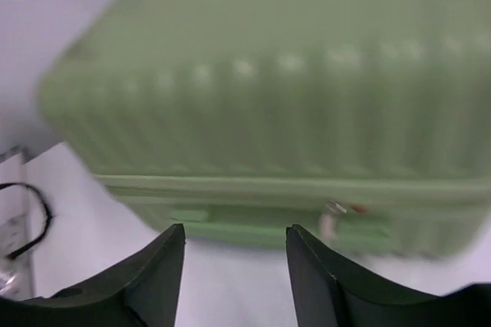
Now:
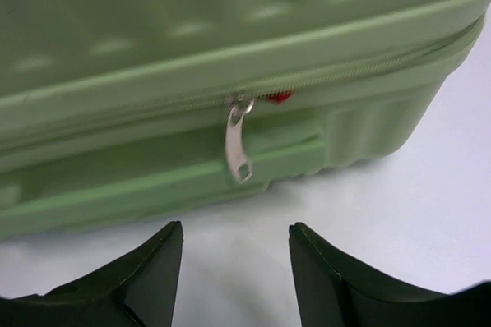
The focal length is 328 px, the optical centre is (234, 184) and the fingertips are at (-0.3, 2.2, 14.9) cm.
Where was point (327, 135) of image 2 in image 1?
[394, 233]
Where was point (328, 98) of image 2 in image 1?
[393, 215]
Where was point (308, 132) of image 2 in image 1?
[375, 227]
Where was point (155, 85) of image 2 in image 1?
[290, 187]
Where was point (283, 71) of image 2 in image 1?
[361, 195]
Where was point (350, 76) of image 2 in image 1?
[405, 207]
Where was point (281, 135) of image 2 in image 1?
[360, 225]
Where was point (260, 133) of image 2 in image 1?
[346, 220]
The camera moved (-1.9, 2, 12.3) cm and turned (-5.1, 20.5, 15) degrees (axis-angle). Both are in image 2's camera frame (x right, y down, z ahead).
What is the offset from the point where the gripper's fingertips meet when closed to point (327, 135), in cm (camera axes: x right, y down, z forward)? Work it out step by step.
In image 1: (394, 233)
Lens distortion: small
With the camera's turn undone = (394, 233) rotated by (5.1, -20.5, -15) degrees = (269, 176)
Parallax in x = 269 - 327 = -58 px
Pixels from centre = 269 - 234 = 35 px
Depth = (focal length · move right - pixels from centre · move ahead) / parallax = (328 · (-1.9) - 35 · 12.3) / (-58) = (-623.2 - 430.5) / (-58) = -1053.7 / (-58) = 18.2 cm
Right of the camera = (x - centre x) · depth / focal length = (327 - 234) · 18.2 / 328 = 5.2 cm
Down from the camera = (y - centre y) · depth / focal length = (135 - 184) · 18.2 / 328 = -2.7 cm
From the fingertips = (right, down, depth) - fingertips = (5.2, -2.7, 18.2) - (-0.3, 2.2, 14.9) = (5.5, -4.9, 3.3) cm
Between the fingers? no
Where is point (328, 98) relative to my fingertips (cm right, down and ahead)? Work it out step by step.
In image 1: (393, 215)
Lens distortion: small
With the camera's turn undone = (393, 215) rotated by (5.1, -20.5, -15) degrees = (265, 161)
Parallax in x = 265 - 328 = -63 px
Pixels from centre = 265 - 234 = 31 px
Depth = (focal length · move right - pixels from centre · move ahead) / parallax = (328 · (-1.9) - 31 · 12.3) / (-63) = (-623.2 - 381.3) / (-63) = -1004.5 / (-63) = 15.9 cm
Right of the camera = (x - centre x) · depth / focal length = (328 - 234) · 15.9 / 328 = 4.6 cm
Down from the camera = (y - centre y) · depth / focal length = (98 - 184) · 15.9 / 328 = -4.2 cm
From the fingertips = (right, down, depth) - fingertips = (4.6, -4.2, 15.9) - (-0.3, 2.2, 14.9) = (4.9, -6.4, 1.0) cm
Between the fingers? no
